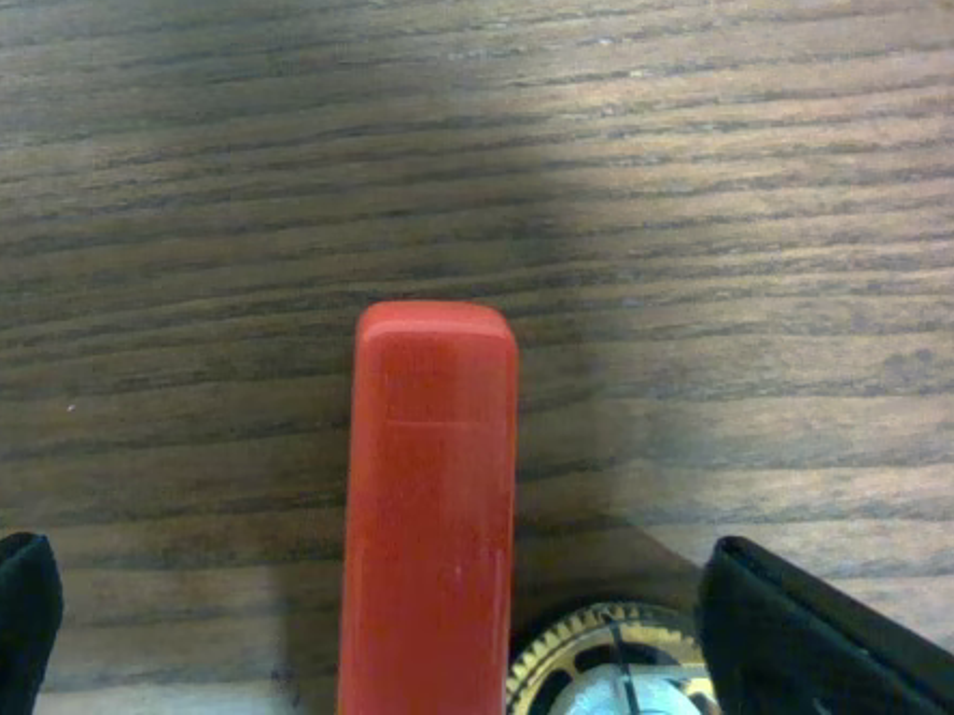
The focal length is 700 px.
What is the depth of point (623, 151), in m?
0.13
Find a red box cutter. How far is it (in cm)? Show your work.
Location: (433, 438)
Edges: (349, 506), (510, 514)
Apparent size = sqrt((510 - 349)^2 + (514 - 506)^2) = 161 px
Real size: about 1.9 cm
Distance from the camera = focal length * real size / apparent size = 700 * 1.9 / 161 = 8.3 cm
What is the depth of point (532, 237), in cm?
12.7
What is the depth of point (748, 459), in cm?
12.4
